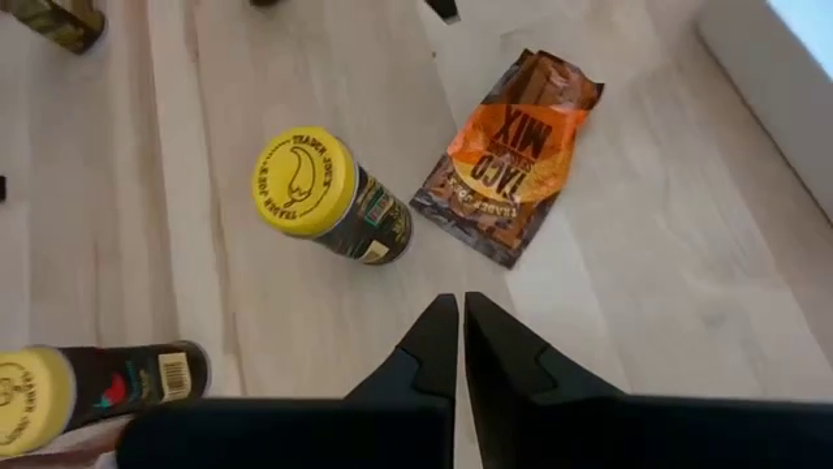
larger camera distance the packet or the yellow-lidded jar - The packet.
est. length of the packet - 0.120m.
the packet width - 0.075m.
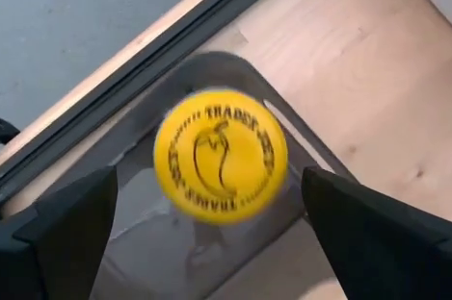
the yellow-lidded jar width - 0.047m.
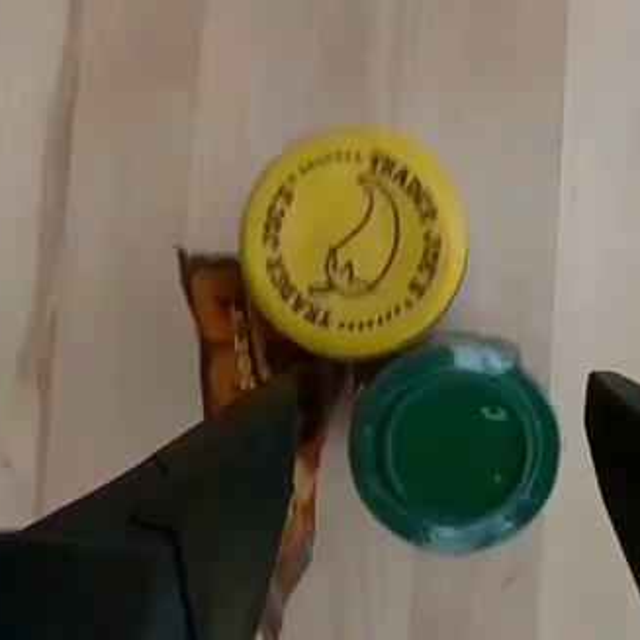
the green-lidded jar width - 0.044m.
